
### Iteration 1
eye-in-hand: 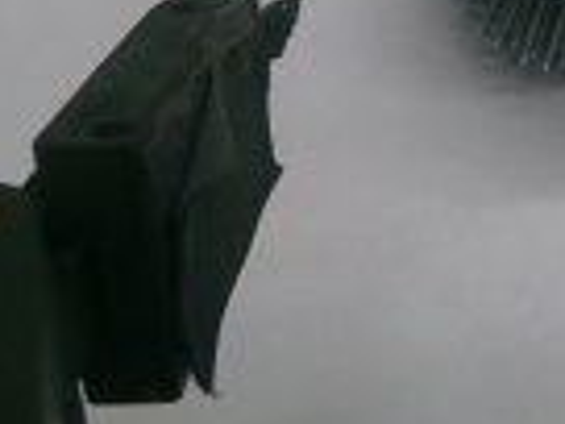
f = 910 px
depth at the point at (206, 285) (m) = 0.093

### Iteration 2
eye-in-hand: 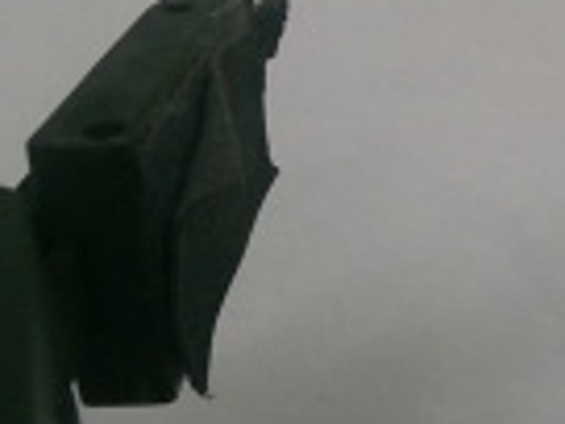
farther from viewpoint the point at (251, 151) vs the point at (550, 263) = point at (550, 263)

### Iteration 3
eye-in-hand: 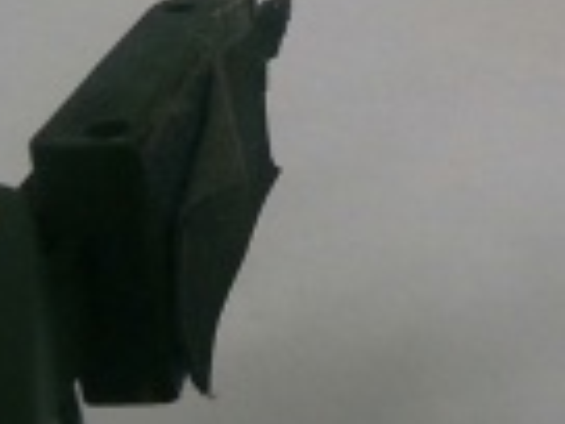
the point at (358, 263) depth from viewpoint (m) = 0.158
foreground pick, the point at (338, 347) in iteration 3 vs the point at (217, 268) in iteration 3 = point at (217, 268) in iteration 3

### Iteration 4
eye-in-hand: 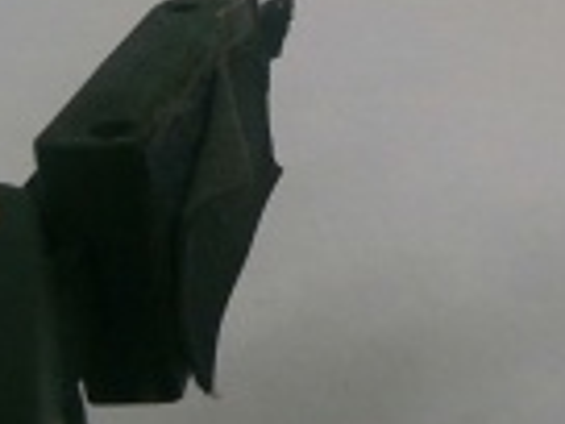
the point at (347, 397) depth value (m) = 0.143
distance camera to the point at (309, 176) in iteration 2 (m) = 0.168
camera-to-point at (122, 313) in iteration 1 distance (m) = 0.086
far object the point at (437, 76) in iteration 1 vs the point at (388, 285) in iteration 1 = point at (437, 76) in iteration 1
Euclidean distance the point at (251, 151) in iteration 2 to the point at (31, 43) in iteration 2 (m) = 0.096
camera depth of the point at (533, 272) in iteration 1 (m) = 0.181
